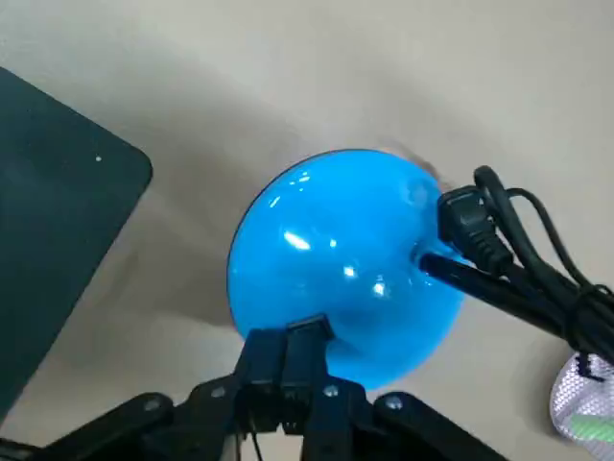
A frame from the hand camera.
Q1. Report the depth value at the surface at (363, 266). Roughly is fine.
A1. 20 cm.

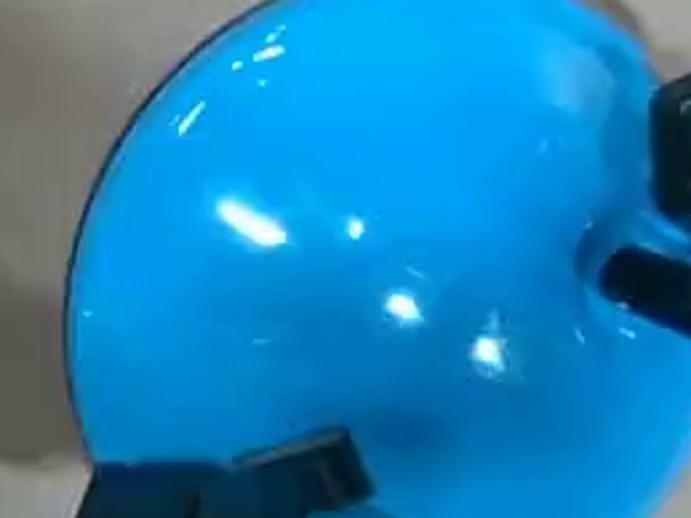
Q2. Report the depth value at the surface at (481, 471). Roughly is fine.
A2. 22 cm.

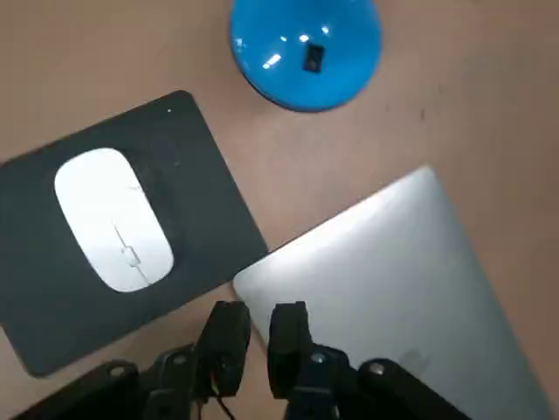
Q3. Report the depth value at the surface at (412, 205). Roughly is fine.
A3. 32 cm.

